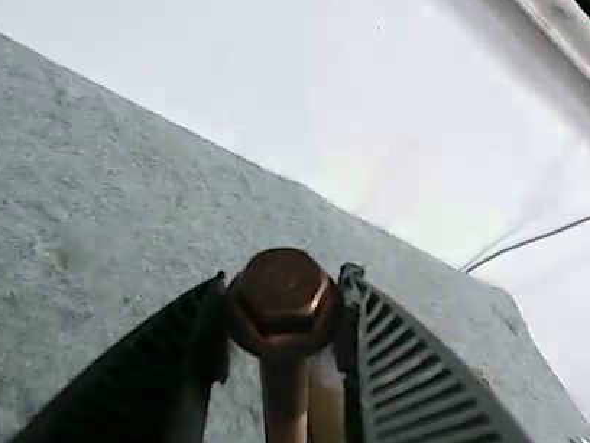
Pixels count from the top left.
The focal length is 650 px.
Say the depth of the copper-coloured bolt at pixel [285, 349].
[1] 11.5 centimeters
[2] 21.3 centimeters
[1]
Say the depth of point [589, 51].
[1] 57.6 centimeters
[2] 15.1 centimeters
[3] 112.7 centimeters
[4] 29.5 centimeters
[1]
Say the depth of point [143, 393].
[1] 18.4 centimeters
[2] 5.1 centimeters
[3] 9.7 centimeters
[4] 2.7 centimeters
[3]
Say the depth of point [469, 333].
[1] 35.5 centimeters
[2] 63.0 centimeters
[2]
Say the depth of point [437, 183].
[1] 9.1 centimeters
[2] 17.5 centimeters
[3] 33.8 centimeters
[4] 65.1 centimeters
[4]
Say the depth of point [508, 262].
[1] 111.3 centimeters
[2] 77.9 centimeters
[2]
